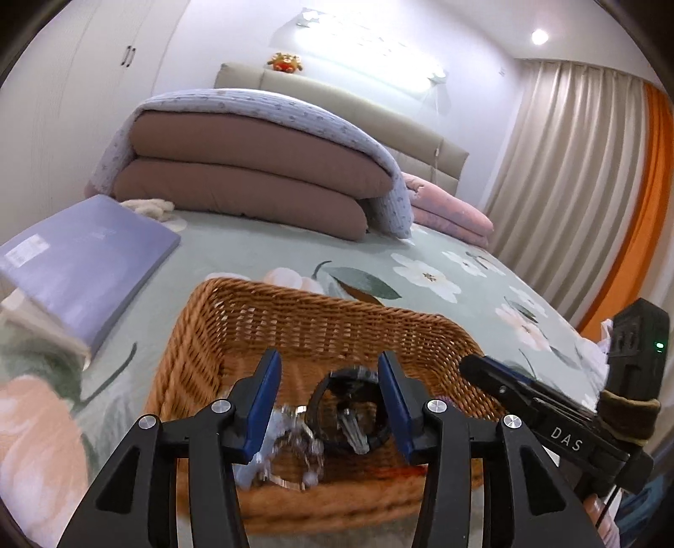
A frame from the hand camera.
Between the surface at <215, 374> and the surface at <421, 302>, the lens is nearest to the surface at <215, 374>.
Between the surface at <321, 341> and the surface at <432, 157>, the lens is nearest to the surface at <321, 341>.
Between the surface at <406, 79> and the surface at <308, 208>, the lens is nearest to the surface at <308, 208>.
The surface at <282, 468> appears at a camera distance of 139 mm.
